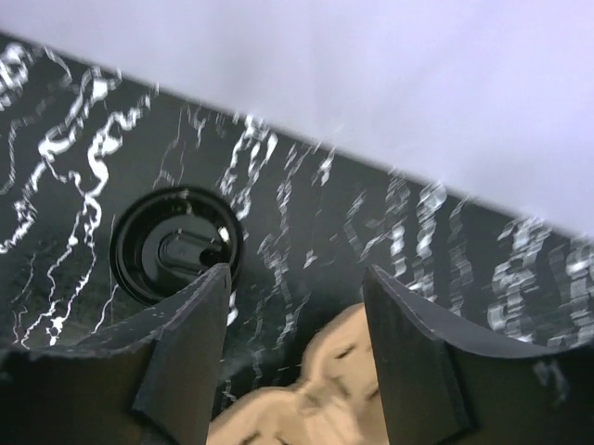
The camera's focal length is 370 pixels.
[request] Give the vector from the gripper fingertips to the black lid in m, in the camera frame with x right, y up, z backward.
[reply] (-0.086, 0.016, -0.118)
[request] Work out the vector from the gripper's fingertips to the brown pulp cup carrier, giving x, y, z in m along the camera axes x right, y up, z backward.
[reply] (0.025, -0.113, -0.117)
